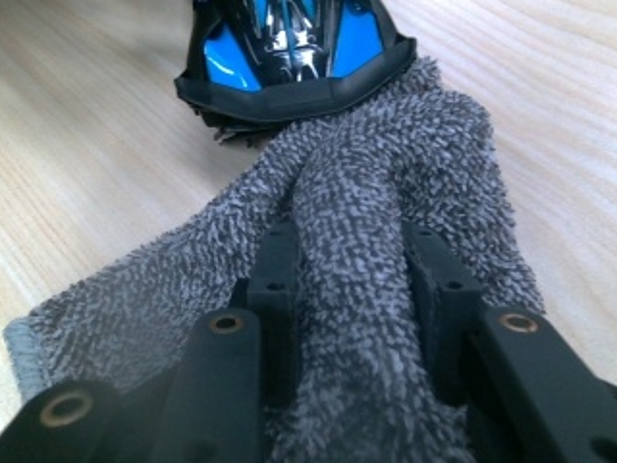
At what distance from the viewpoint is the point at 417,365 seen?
2.72 inches

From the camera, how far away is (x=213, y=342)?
0.203 ft

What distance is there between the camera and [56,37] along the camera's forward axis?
173 mm

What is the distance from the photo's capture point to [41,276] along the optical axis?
0.431ft

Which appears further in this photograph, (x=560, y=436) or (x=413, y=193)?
(x=413, y=193)

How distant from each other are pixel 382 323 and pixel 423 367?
10 mm

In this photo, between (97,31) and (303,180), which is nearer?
(303,180)

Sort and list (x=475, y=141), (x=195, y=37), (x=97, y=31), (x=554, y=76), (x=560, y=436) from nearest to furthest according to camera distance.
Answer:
(x=560, y=436)
(x=475, y=141)
(x=195, y=37)
(x=554, y=76)
(x=97, y=31)

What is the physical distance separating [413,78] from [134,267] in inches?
3.14

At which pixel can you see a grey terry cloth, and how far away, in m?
[365, 164], 0.086 m

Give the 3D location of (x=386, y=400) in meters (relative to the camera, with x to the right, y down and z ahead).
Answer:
(0.012, 0.027, 0.066)

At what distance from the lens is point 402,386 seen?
6.6 centimetres

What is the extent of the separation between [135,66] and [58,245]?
0.250ft

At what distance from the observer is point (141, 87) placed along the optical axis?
0.522 ft

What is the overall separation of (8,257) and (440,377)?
13.6 cm

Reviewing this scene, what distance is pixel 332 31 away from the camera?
0.127m

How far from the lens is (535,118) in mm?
143

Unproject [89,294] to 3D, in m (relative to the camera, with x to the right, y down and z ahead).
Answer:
(-0.047, 0.014, 0.091)
